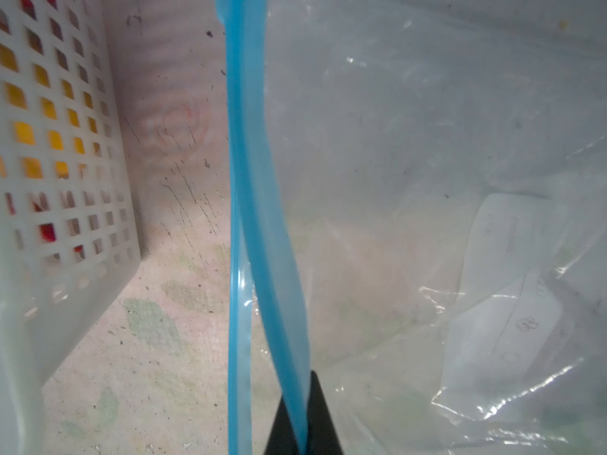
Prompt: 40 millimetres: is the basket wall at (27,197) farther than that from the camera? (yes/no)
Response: Yes.

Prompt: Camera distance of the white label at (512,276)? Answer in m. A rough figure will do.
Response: From where the picture was taken, the white label at (512,276) is about 0.16 metres away.

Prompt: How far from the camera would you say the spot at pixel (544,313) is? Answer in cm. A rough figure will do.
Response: The camera sees the spot at pixel (544,313) at a depth of 16 centimetres.

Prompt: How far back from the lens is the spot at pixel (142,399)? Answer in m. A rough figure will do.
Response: Measured from the camera, the spot at pixel (142,399) is 0.19 metres away.

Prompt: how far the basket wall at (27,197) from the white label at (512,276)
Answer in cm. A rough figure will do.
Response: The distance separating the basket wall at (27,197) and the white label at (512,276) is roughly 23 centimetres.

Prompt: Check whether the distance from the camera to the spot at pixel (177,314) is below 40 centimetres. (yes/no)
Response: Yes.

